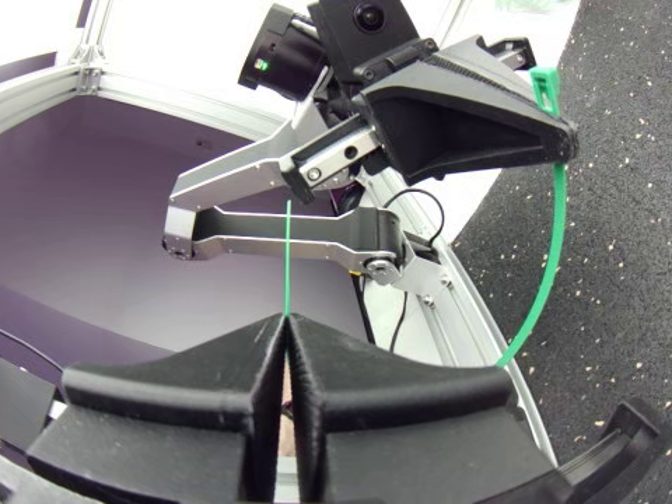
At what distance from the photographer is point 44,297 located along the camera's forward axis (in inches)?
31.81

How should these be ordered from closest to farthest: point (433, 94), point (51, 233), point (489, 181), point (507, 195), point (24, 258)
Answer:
point (433, 94), point (507, 195), point (489, 181), point (24, 258), point (51, 233)

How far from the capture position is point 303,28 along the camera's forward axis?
0.583 feet

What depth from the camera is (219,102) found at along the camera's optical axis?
594 millimetres

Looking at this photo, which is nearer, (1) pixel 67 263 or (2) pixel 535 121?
(2) pixel 535 121

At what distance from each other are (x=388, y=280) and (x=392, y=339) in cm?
17.4

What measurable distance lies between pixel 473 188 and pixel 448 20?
16.78 inches

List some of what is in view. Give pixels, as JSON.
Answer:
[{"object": "tie", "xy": [555, 240]}]

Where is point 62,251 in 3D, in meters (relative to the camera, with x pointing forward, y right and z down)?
(0.933, -1.090, 0.013)

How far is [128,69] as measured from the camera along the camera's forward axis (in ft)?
1.666

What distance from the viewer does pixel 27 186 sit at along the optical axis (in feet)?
3.021

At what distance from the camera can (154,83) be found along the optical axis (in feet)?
1.760

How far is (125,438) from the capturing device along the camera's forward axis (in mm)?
31

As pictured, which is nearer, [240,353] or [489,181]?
[240,353]

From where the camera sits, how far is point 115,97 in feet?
1.734

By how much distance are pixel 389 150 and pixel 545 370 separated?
0.943 ft

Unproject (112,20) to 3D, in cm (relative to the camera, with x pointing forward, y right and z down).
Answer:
(44.1, -48.6, -53.0)

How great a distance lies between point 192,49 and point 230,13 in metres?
0.119
